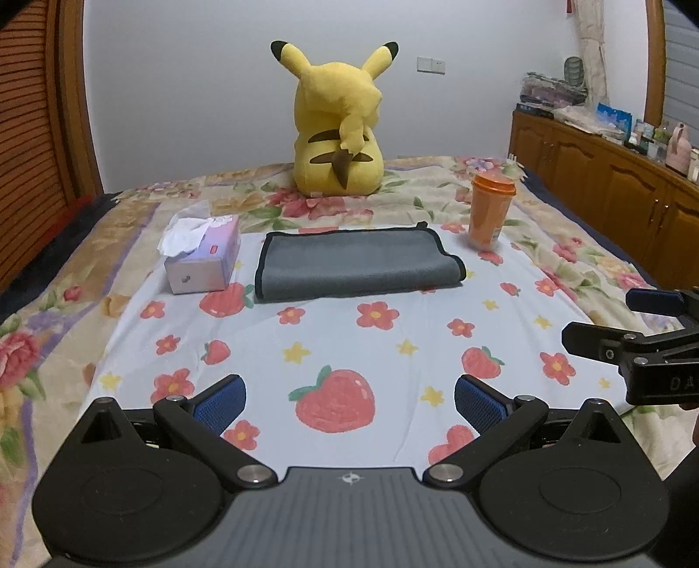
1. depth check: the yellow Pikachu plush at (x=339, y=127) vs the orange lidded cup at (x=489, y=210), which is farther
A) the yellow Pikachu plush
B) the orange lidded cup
A
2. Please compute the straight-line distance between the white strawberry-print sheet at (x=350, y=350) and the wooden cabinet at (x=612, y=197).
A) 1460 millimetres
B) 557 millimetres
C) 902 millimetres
A
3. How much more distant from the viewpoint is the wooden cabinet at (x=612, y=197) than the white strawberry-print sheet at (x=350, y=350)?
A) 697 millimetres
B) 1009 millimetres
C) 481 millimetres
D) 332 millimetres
A
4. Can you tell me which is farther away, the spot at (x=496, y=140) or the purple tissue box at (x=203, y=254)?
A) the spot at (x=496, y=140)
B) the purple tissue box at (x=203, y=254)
A
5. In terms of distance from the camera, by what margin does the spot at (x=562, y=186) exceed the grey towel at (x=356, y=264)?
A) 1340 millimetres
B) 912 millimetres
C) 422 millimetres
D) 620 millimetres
B
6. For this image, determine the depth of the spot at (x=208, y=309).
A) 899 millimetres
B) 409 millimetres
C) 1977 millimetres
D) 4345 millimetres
B
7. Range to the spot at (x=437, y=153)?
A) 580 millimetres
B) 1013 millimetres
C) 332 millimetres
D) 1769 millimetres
D
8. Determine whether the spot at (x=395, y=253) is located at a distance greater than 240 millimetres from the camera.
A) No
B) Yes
B
